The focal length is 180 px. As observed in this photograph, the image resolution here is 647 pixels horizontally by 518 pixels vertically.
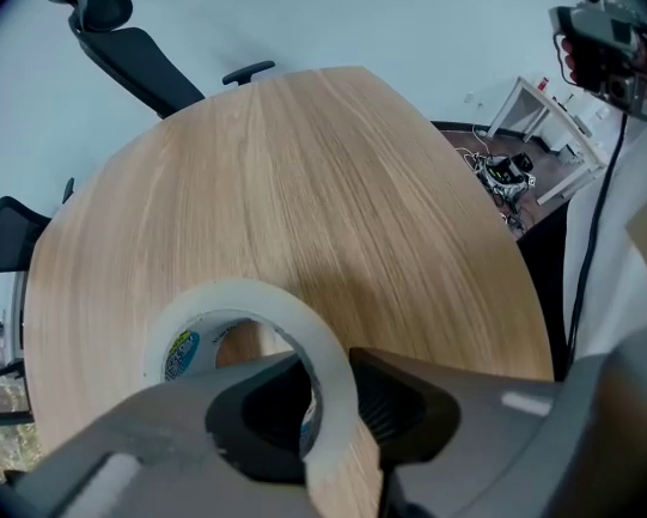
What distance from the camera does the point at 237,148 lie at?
240mm

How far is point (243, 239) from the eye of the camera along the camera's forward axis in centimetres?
19.3

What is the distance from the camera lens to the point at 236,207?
20.7 cm

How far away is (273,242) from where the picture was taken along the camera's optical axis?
188 millimetres

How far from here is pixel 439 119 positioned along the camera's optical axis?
1.119 m

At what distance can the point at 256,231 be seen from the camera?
19.4cm

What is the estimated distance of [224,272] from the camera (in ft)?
0.607

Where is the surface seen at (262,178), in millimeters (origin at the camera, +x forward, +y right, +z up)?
(215, -79, 104)

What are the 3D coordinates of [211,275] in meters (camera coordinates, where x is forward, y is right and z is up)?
(0.185, -0.127, -0.019)

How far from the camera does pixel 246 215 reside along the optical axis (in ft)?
0.661

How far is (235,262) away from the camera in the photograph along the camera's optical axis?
0.186 metres

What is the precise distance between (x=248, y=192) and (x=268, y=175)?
34 mm

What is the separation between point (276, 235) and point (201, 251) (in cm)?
9.9

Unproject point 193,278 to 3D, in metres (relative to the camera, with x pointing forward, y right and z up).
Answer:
(0.187, -0.154, -0.023)
